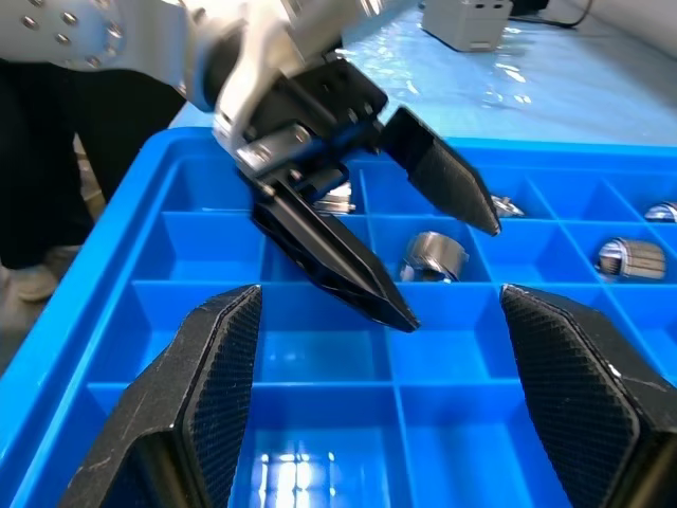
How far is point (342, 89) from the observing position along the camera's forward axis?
0.556ft

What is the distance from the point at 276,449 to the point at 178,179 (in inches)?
5.96

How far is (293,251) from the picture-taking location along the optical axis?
155 millimetres

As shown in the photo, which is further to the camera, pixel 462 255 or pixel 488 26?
pixel 488 26

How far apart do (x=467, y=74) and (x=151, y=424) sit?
0.545 m

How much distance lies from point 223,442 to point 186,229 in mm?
154

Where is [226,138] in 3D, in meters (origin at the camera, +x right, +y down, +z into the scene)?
(-0.041, -0.045, 0.161)

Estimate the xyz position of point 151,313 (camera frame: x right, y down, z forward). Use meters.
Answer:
(-0.078, 0.025, 0.179)

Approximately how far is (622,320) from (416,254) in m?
0.095

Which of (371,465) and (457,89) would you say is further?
(457,89)

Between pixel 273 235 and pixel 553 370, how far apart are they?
0.108 meters

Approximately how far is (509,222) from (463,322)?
0.216 ft

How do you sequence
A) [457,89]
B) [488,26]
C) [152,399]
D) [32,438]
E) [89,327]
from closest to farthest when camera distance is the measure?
[152,399] < [32,438] < [89,327] < [457,89] < [488,26]

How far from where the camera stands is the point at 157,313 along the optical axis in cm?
17.9

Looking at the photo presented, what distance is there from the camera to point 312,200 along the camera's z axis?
0.170 meters

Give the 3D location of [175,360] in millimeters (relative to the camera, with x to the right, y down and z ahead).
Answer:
(-26, 18, 69)

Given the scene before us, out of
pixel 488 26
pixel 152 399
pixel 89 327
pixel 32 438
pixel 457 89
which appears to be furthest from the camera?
pixel 488 26

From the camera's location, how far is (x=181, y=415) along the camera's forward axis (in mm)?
61

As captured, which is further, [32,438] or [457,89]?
[457,89]

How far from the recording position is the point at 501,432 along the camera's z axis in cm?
16.6

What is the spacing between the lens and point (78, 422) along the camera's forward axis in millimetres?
128

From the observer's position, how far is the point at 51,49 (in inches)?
7.06

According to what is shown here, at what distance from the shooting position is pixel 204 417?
6.5cm
